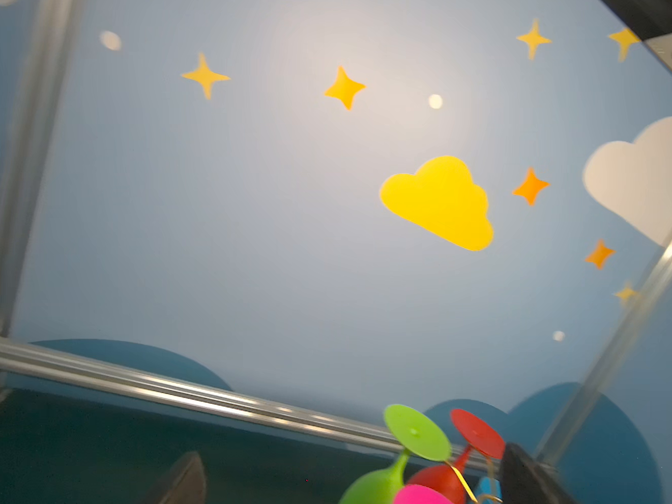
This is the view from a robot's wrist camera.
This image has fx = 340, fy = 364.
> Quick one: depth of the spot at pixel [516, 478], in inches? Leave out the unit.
3.0
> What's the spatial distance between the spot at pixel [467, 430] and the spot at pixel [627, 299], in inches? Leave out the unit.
26.4
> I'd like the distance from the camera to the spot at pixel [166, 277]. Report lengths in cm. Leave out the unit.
56.2
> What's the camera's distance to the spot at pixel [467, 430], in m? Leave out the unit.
0.395
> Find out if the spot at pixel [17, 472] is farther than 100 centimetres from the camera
no
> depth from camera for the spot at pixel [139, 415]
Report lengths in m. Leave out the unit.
0.585
